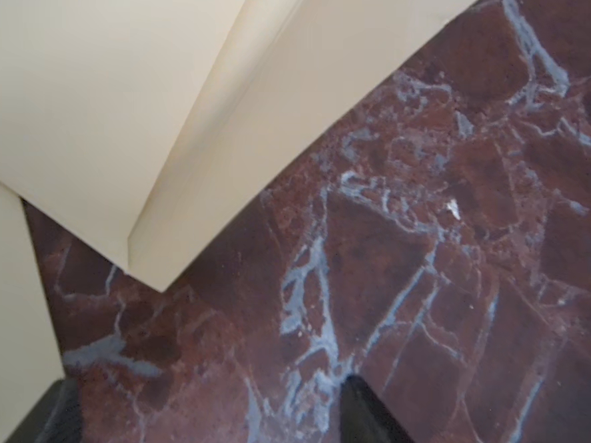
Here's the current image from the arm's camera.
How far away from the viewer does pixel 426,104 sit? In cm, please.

Estimated at 17.0 centimeters.

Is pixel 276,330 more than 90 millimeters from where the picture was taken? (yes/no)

yes

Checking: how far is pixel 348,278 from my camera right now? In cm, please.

15.5 centimeters.

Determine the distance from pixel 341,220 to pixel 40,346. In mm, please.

That's roughly 97 millimeters.

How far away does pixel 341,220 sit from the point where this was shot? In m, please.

It's 0.155 meters away.

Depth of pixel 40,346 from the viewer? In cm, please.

That's 11.8 centimeters.

